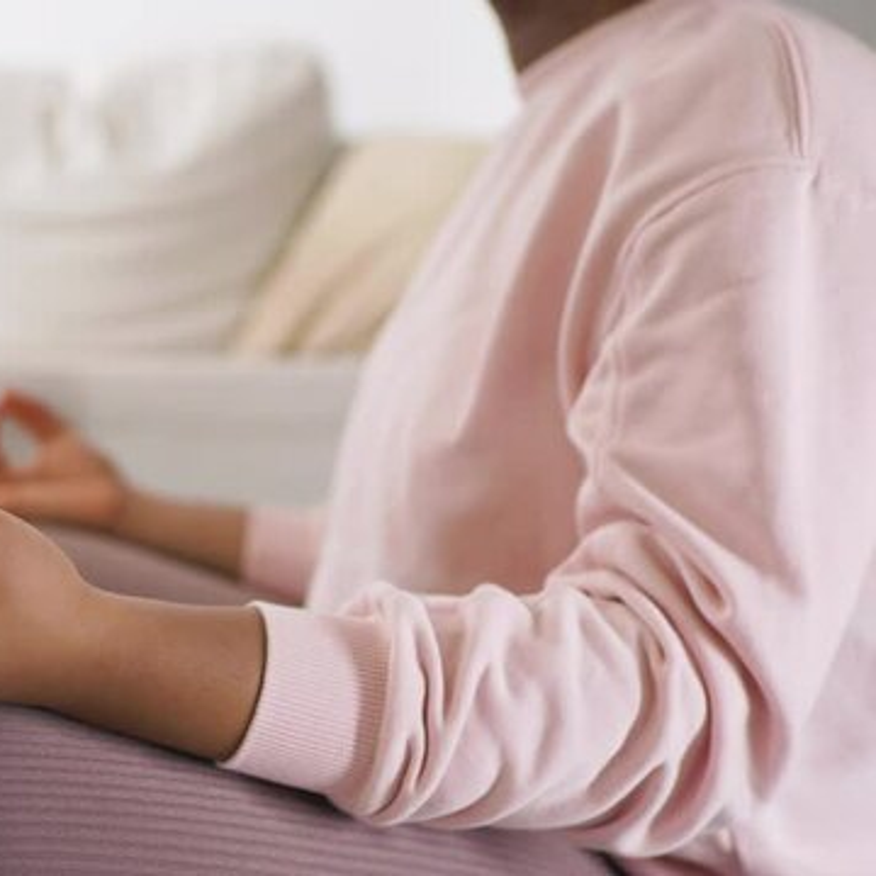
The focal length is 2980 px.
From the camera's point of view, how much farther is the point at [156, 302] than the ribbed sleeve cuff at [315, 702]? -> Looks like 2.26 m.
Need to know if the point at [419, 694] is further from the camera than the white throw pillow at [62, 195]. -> no
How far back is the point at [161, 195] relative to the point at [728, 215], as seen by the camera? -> By about 2.24 m.
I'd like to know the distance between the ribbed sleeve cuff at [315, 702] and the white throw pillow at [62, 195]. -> It's about 2.31 m.
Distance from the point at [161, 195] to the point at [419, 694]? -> Approximately 2.30 m.
